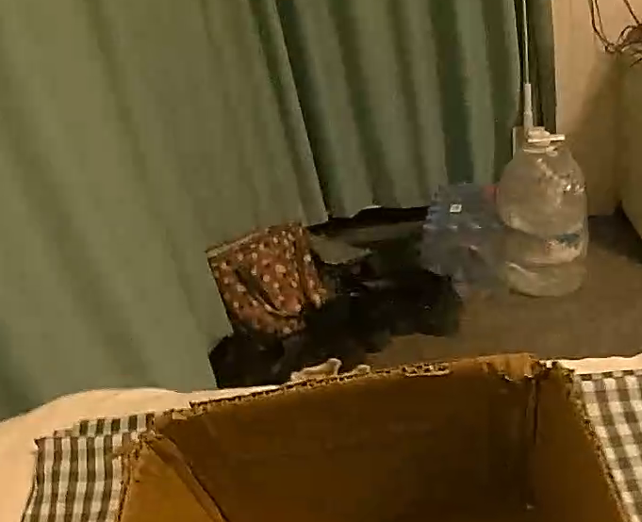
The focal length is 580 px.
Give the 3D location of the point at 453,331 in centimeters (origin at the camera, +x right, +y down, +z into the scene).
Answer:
(34.4, 17.9, 147.2)

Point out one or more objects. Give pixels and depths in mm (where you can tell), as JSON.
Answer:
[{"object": "water jug", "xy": [543, 219]}, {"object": "open cardboard box", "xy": [585, 492], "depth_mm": 219}]

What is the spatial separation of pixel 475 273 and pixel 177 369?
0.85m

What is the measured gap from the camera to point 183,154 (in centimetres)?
138.1

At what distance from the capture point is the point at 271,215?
189.8 cm

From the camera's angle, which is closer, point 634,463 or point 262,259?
point 634,463

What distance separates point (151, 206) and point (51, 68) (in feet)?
1.23

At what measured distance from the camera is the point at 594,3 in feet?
5.18

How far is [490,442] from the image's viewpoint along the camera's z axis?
0.966ft

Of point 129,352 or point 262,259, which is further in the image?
point 262,259

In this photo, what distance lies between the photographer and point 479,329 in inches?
57.23

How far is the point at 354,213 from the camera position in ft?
7.01

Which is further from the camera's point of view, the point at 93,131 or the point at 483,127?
the point at 483,127

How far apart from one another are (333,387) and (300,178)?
69.81 inches

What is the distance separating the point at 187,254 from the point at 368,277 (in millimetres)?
568

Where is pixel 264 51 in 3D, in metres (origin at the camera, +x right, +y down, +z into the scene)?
(-0.200, -0.698, 1.823)

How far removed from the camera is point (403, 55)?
1838 mm

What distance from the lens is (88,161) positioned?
90.5 centimetres
